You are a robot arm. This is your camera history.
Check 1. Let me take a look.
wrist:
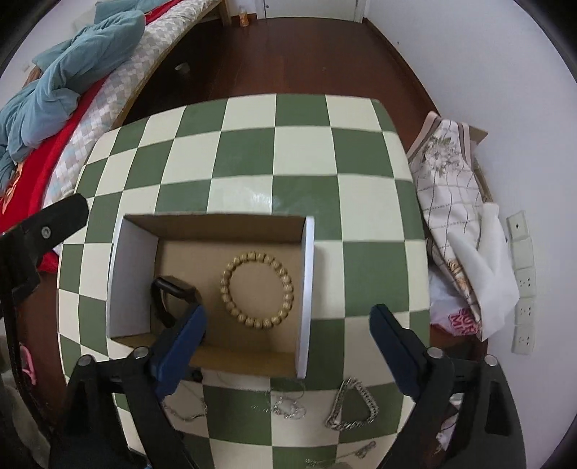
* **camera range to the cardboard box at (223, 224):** 0.193 metres
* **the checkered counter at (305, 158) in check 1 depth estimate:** 0.259 metres
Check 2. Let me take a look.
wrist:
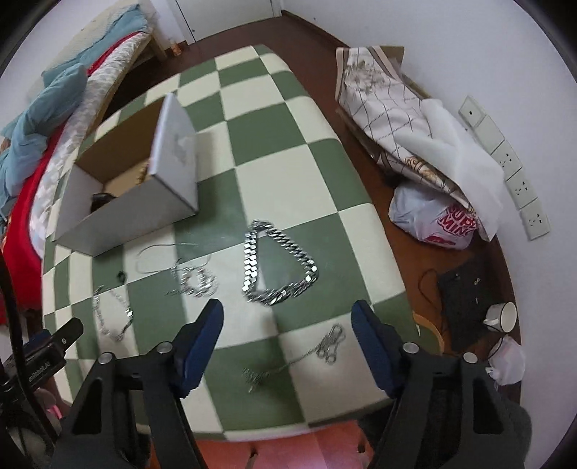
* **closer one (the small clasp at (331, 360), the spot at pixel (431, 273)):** the small clasp at (331, 360)
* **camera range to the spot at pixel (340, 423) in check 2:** 0.135 metres
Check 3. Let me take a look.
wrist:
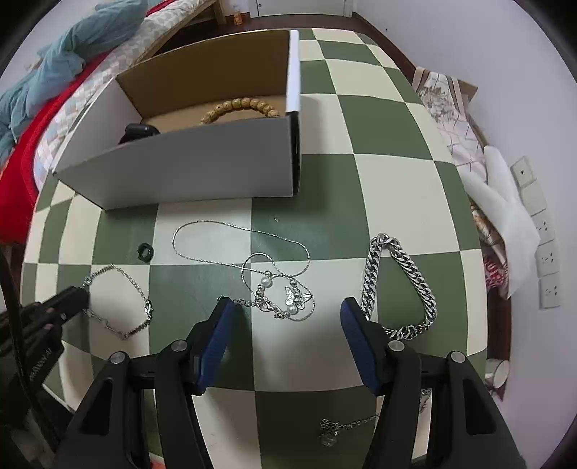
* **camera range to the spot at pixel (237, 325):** 0.126 metres
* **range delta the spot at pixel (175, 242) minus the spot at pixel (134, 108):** -0.022 metres
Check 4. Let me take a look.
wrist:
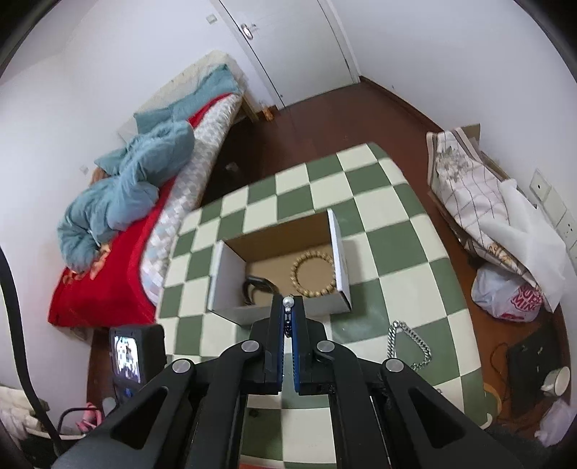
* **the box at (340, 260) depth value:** 0.265 metres
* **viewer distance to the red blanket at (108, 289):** 0.550 metres
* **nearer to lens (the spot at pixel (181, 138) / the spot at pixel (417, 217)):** the spot at pixel (417, 217)
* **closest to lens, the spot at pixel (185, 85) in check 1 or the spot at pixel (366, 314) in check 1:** the spot at pixel (366, 314) in check 1
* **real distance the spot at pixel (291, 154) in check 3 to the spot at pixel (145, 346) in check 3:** 0.156 metres
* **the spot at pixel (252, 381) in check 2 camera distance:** 0.154 metres
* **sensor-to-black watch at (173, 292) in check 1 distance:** 0.191 metres
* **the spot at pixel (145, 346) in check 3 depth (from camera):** 0.123 metres
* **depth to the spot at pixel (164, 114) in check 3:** 0.183 metres
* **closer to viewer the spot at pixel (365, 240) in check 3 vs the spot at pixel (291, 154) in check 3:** the spot at pixel (291, 154) in check 3
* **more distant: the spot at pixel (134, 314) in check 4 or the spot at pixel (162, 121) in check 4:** the spot at pixel (162, 121) in check 4
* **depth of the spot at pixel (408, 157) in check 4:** 0.992 metres
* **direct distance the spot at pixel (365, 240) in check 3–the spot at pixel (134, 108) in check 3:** 0.263 metres
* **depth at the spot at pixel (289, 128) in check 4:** 1.684 metres
